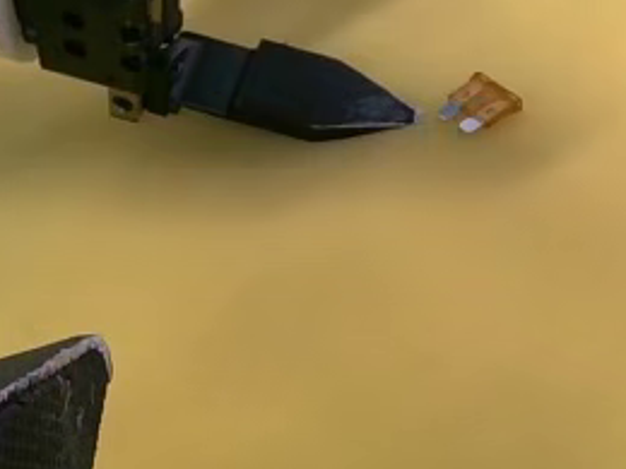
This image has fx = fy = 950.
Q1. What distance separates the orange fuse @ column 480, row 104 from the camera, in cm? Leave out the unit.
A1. 26.4

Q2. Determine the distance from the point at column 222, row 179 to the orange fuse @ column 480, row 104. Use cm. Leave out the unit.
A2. 7.4

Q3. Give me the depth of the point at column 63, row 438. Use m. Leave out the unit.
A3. 0.093

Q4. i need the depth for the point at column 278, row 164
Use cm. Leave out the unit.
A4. 26.4

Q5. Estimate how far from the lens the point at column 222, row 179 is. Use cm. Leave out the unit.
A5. 26.2

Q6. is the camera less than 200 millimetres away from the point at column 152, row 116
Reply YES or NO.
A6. NO.

